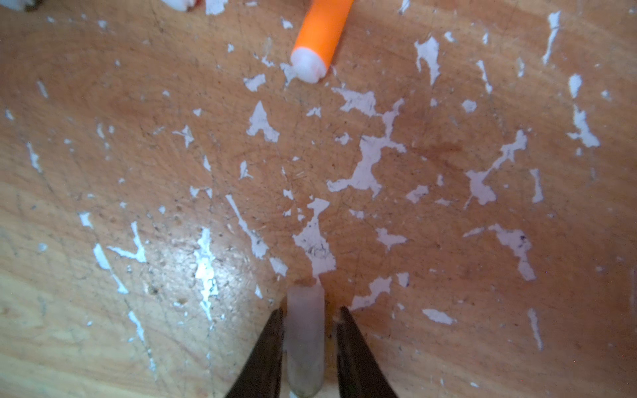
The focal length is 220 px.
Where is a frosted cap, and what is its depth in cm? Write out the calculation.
Pixel: (308, 65)
Endpoints: (295, 73), (318, 55)
Size in the image = √((318 − 295)² + (73 − 55)²) = 29 px
True size ≈ 1.1 cm
Distance from the camera = focal length × true size / size in the image = 220 × 1.1 / 29 = 8.3 cm
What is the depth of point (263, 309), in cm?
9.8
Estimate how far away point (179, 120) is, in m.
0.10
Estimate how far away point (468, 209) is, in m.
0.10
